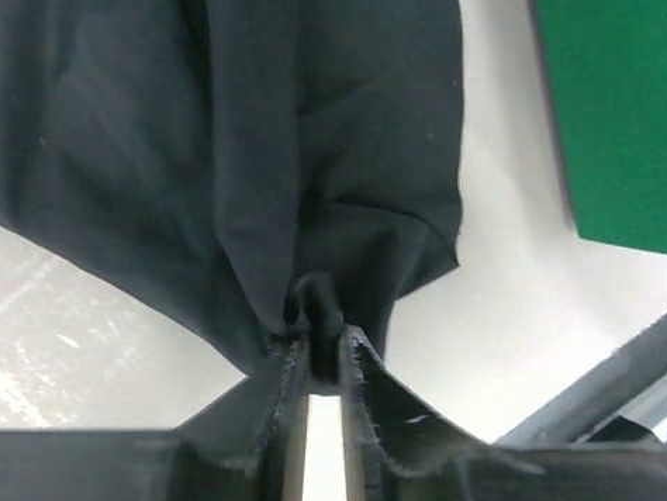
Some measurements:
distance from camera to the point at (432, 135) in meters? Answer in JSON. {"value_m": 0.179}
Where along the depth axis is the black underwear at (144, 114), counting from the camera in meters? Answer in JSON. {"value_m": 0.158}
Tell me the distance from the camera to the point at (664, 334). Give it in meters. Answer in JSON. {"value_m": 0.218}
